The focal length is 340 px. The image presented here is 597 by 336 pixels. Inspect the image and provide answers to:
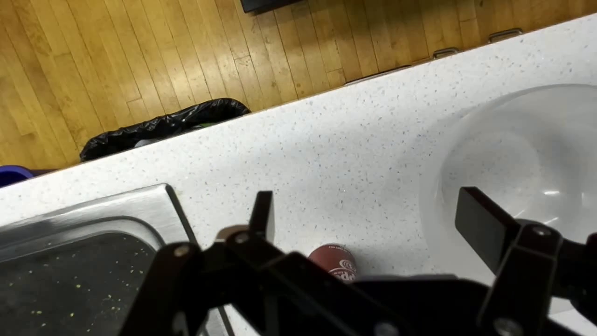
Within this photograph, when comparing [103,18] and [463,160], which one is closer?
[463,160]

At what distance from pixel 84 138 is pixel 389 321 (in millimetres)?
1384

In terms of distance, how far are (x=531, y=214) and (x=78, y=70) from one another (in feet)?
4.328

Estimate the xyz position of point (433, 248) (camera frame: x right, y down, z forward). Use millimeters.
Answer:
(143, 87, 368)

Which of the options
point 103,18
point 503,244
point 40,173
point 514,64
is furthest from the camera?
point 103,18

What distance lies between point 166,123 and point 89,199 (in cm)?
38.3

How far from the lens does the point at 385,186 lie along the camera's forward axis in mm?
365

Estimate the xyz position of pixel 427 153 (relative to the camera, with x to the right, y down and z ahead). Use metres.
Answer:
(0.132, -0.015, 0.356)

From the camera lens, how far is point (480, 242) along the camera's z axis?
140 mm

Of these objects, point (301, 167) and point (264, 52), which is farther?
point (264, 52)

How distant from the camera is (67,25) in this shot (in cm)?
111.3

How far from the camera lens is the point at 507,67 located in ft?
1.104

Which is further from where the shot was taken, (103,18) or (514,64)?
(103,18)

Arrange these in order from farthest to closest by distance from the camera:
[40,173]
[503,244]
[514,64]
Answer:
[40,173]
[514,64]
[503,244]

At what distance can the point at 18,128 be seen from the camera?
3.920 ft

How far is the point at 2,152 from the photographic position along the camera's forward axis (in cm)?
121.9

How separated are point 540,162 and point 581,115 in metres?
0.057

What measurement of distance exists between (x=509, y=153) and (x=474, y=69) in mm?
95

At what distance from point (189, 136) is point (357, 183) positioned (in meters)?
0.180

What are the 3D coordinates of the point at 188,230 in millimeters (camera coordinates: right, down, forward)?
(-123, 68, 374)

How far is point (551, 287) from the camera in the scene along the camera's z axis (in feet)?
0.276

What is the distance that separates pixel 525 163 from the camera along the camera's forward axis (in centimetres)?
35.7

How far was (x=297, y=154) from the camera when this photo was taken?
0.356 m
